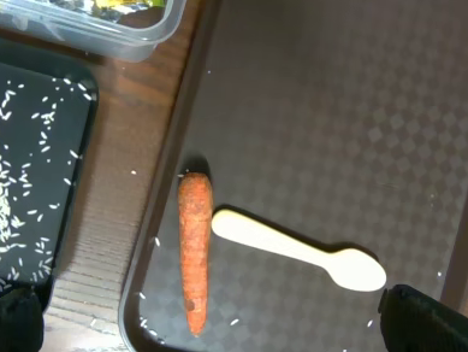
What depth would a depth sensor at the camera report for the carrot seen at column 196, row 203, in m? 0.290
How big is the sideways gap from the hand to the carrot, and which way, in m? 0.008 left
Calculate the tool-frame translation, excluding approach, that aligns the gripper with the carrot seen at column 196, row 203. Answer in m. 0.008 left, 0.078 down
